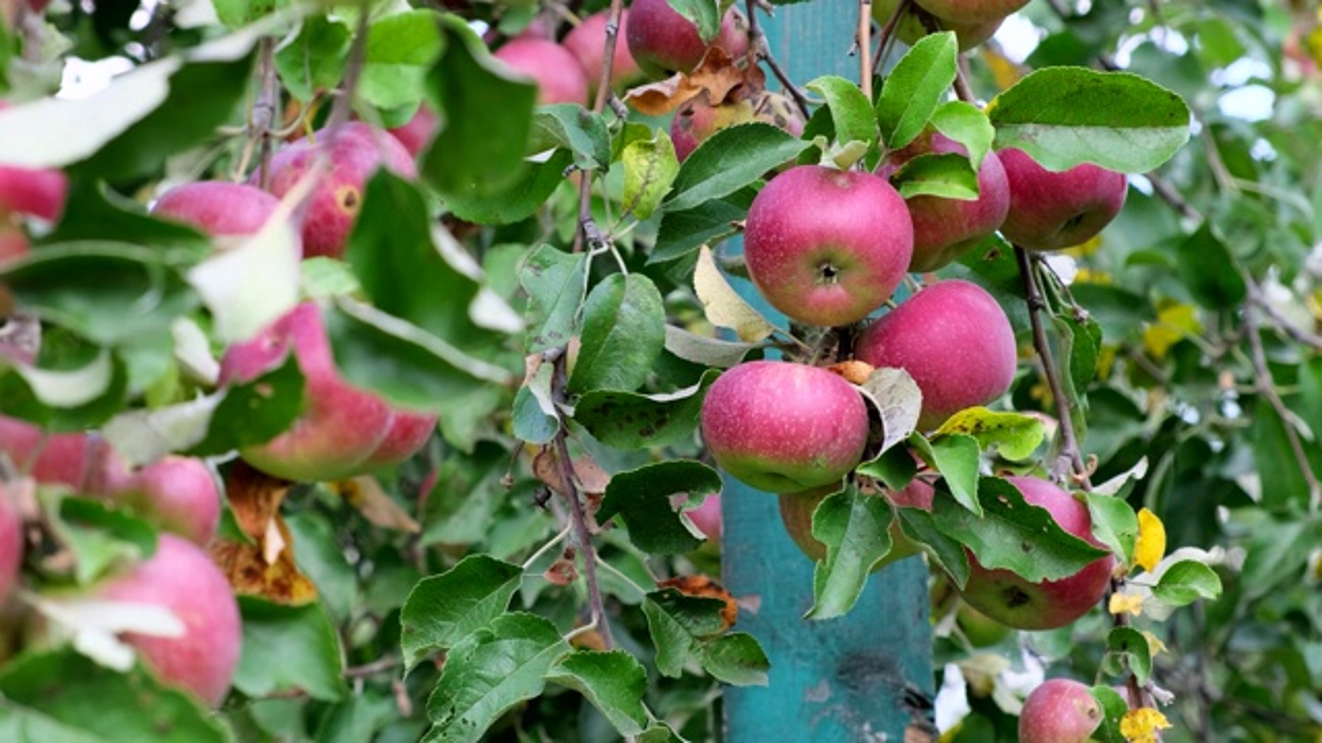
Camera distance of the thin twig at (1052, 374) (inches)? About 47.1in from the camera.
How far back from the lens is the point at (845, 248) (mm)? The depth is 1055mm.
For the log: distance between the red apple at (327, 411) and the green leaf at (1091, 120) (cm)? Roughly 39.0cm.
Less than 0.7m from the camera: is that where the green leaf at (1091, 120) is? no
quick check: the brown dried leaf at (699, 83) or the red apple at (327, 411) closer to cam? Closer: the red apple
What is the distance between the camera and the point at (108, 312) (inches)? Roughly 30.6in.
